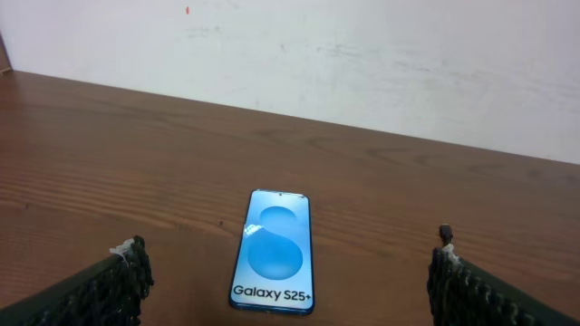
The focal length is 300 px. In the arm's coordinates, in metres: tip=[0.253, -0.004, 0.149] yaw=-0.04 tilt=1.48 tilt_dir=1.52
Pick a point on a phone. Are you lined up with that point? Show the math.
Phone: at (273, 279)
Going straight down, the gripper lands: below the image
Gap right in the image: about 0.008 m
Gap up in the image: about 0.110 m
Image right, in the arm's axes = (cos(yaw), sin(yaw)) = (cos(-0.04), sin(-0.04)) = (0.999, -0.040)
Image up, in the arm's axes = (-sin(yaw), cos(yaw)) = (0.040, 0.999)
Move = gap right * image right + gap up * image up = 0.008 * (0.999, -0.040) + 0.110 * (0.040, 0.999) = (0.012, 0.110) m
Target = tip + move = (0.253, -0.004) + (0.012, 0.110) = (0.265, 0.106) m
Length of the move = sqrt(0.012^2 + 0.110^2) = 0.111 m
Lined up (within 0.02 m)? 0.111 >= 0.02, so no
